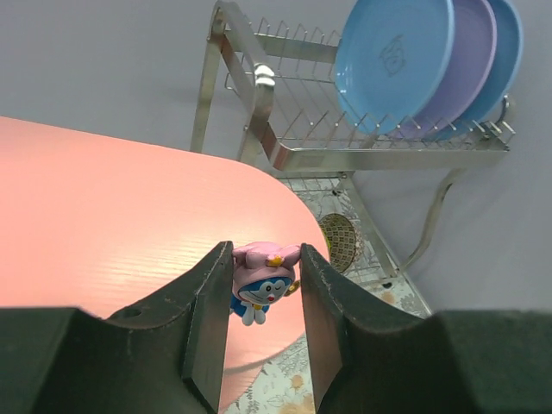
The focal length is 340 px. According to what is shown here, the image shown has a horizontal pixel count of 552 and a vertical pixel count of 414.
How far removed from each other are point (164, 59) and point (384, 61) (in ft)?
1.077

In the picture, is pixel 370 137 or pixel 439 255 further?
pixel 439 255

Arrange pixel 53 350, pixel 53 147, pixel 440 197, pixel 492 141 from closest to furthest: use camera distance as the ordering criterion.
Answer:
pixel 53 350, pixel 53 147, pixel 492 141, pixel 440 197

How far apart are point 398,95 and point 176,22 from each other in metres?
0.330

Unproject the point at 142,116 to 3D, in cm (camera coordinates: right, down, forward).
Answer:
(-22.3, -16.4, 59.4)

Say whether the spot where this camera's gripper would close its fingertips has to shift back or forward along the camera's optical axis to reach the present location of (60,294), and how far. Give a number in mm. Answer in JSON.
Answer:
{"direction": "forward", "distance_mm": 45}

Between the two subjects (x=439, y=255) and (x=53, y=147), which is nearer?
(x=53, y=147)

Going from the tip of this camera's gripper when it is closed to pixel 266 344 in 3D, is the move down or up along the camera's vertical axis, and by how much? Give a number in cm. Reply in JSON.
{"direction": "down", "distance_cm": 6.5}

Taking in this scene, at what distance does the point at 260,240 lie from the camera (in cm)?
26.0

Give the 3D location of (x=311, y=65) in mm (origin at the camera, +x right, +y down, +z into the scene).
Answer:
(75, -255, 596)

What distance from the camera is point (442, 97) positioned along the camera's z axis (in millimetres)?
414

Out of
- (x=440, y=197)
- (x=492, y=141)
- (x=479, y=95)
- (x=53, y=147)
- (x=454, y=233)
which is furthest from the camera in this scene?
(x=454, y=233)

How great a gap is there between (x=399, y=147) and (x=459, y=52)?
128 millimetres

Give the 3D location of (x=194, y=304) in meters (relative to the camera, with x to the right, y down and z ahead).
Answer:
(-0.018, 0.023, 0.082)

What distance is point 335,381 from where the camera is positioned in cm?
7.1

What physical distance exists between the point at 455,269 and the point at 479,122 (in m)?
0.362

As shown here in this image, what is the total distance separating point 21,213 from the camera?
219 millimetres

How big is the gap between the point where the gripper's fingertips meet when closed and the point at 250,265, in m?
0.015

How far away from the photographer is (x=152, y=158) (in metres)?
0.282

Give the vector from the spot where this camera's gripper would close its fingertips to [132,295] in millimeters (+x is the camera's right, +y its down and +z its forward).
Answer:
(-82, 34, 57)

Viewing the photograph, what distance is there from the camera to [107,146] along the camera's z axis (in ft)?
0.905

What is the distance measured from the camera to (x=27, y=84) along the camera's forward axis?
0.474 m

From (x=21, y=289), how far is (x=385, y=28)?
475mm

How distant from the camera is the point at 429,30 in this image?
14.56 inches

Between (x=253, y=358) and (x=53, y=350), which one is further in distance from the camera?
(x=253, y=358)

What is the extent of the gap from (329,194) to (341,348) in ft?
2.661

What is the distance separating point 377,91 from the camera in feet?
1.506
